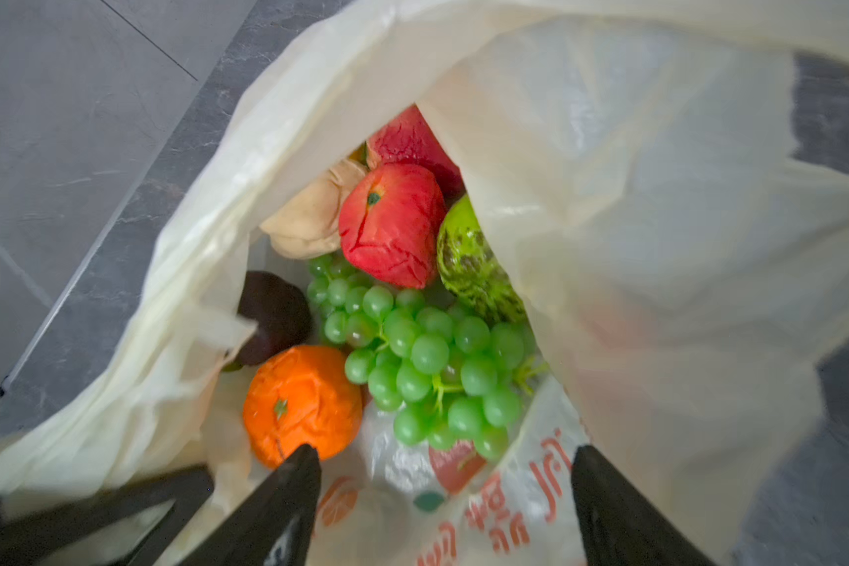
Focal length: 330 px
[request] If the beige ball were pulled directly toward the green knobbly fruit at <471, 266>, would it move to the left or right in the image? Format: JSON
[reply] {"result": "right"}
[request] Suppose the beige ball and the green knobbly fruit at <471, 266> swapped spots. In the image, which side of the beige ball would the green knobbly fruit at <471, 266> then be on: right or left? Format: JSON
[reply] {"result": "left"}
